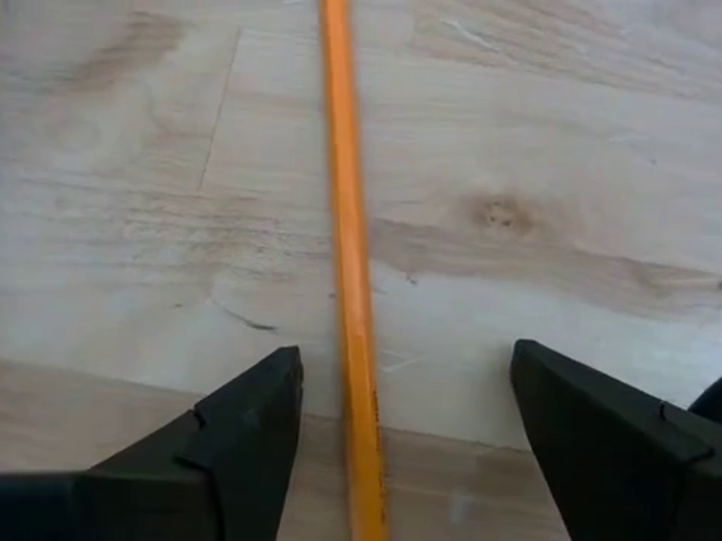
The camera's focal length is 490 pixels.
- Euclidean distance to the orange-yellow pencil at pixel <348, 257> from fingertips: 3 centimetres.
